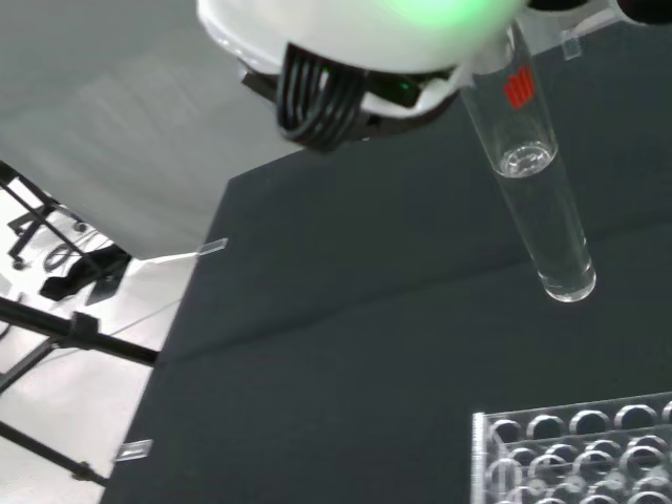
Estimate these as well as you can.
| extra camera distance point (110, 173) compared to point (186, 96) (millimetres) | 248 |
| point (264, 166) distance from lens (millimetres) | 904 |
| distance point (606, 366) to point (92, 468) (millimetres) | 1540 |
